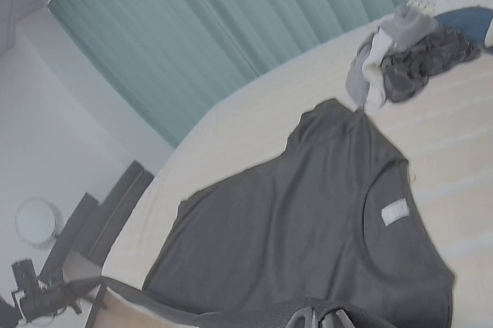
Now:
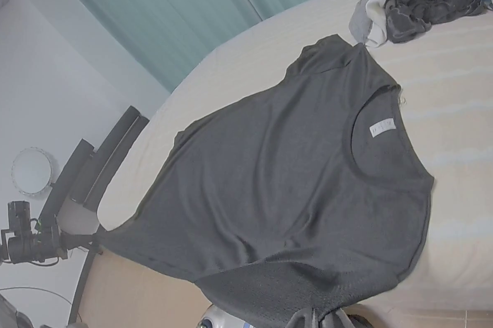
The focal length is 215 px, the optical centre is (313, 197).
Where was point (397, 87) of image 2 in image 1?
[405, 161]
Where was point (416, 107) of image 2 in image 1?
[427, 184]
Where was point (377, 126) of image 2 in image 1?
[389, 210]
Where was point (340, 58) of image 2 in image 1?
[341, 125]
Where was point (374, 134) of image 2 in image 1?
[387, 222]
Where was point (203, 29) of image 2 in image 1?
[202, 85]
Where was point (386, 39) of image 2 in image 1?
[385, 99]
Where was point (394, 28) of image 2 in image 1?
[392, 89]
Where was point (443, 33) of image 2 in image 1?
[442, 87]
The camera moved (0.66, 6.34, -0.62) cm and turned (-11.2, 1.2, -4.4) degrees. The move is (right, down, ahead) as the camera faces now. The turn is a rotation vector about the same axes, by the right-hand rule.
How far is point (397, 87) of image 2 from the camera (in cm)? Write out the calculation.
Match in image 1: (405, 161)
Lens distortion: too large to triangulate
Depth ≈ 28.3 cm
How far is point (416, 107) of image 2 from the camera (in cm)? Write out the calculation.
Match in image 1: (427, 184)
Lens distortion: too large to triangulate
Depth ≈ 25.4 cm
